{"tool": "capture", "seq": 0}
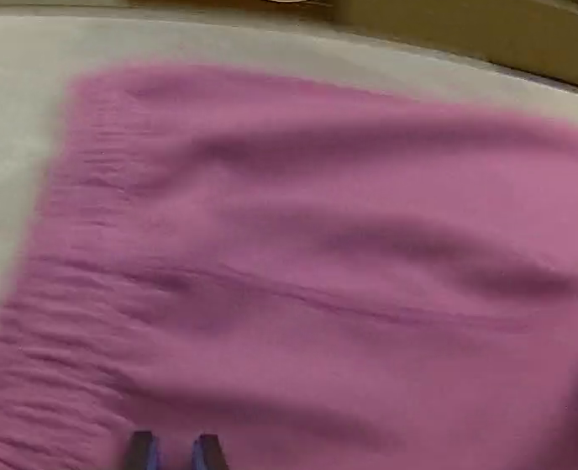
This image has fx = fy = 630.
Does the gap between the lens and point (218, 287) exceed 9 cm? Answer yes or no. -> yes
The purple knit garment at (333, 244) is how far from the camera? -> around 21.6 cm
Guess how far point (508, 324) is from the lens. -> around 20.6 cm
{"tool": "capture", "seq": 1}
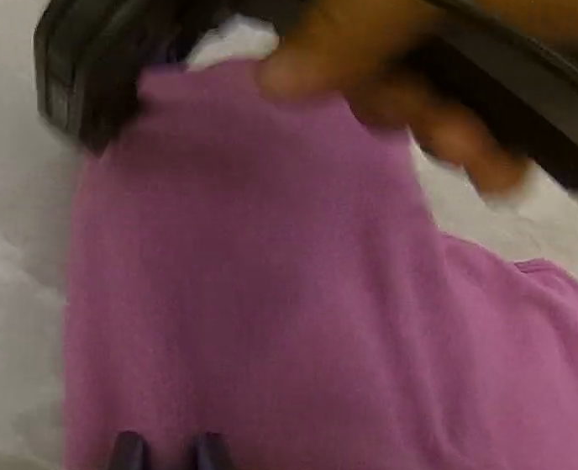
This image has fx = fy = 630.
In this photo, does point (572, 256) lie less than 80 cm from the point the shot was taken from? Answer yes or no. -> yes
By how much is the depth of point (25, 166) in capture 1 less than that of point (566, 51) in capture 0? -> 117.5 cm
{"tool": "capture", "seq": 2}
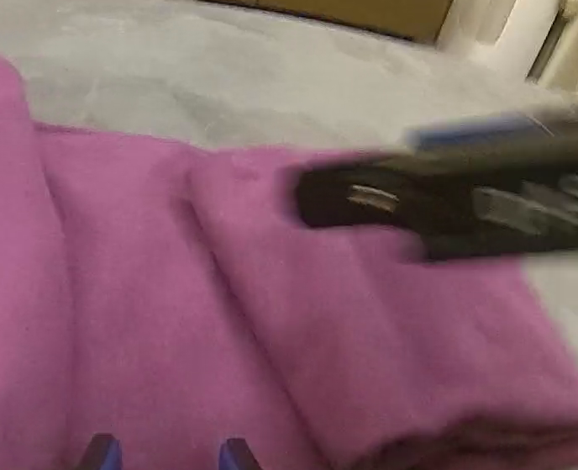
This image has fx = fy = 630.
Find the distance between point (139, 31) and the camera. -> around 39.9 cm
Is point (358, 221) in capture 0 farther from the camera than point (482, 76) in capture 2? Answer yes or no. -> no
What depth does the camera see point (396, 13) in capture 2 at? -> around 162.1 cm
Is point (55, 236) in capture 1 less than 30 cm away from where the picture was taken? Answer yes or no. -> yes
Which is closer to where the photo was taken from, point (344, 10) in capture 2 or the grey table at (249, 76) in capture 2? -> the grey table at (249, 76) in capture 2
